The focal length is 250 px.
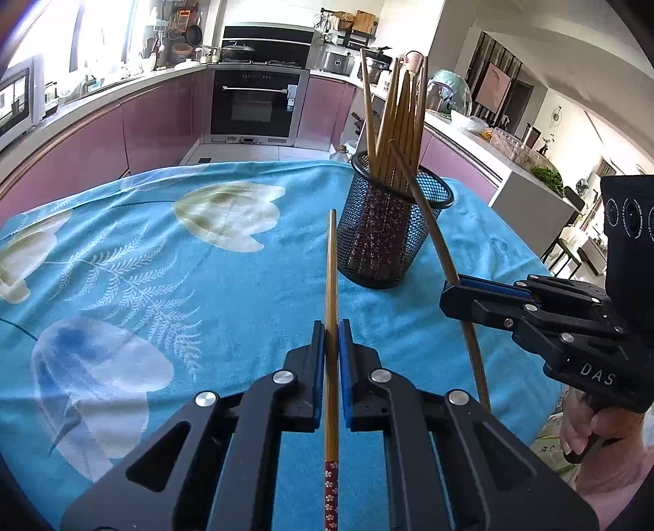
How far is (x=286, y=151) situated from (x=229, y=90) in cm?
80.7

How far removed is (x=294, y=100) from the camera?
6.156 ft

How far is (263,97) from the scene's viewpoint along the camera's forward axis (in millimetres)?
1798

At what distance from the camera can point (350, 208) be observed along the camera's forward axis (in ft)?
0.668

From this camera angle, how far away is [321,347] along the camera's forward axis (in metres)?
0.099

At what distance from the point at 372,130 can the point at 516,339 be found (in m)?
0.193

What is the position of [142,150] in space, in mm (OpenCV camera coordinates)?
(-903, -548, 875)

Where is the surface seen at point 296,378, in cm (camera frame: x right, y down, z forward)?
(-1.1, 3.9, 7.8)

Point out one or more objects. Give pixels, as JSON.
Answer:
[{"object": "mesh cup", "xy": [393, 229]}]

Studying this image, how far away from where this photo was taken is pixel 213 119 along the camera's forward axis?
6.040 feet

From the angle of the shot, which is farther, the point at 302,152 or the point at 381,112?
the point at 302,152

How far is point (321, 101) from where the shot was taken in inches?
75.90

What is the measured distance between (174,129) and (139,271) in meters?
1.646

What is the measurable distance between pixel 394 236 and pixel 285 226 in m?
0.119

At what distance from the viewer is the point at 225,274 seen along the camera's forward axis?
199 mm

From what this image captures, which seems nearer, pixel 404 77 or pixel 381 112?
pixel 404 77

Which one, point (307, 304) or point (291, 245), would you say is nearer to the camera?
point (307, 304)

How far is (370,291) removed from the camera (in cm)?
22.2
